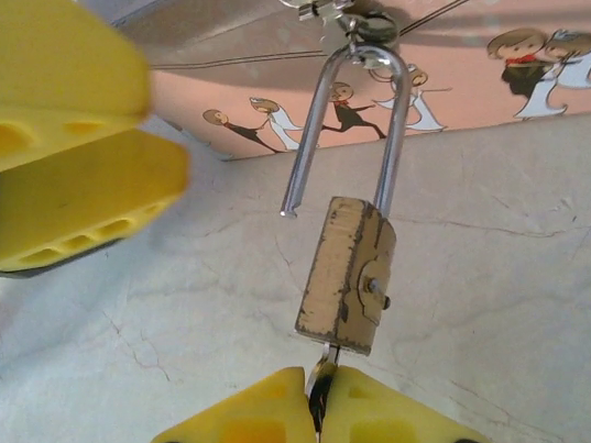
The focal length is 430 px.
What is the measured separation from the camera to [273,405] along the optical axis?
0.07 meters

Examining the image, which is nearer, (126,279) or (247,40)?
(247,40)

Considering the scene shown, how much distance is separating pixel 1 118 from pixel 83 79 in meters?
0.01

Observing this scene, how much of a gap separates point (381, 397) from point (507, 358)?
59mm

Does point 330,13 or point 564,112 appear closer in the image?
point 330,13

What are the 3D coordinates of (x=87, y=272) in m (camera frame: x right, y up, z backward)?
(-0.126, -0.031, -0.265)

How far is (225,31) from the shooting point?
130 mm

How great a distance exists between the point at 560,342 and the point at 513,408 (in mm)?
22

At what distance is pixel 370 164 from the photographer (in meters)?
0.17

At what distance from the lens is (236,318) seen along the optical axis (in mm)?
181

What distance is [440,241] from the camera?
141mm

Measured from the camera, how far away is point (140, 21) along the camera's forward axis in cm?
13.5

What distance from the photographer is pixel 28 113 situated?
70 mm

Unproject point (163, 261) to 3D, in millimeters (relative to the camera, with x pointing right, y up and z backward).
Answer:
(-68, -21, -225)

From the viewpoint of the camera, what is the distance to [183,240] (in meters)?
0.22

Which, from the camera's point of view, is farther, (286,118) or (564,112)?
(286,118)

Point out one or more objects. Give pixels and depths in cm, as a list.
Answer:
- pink tin [492, 89]: 12.9 cm
- padlock [348, 276]: 8.3 cm
- key [324, 366]: 8.6 cm

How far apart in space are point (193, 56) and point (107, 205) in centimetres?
5.9
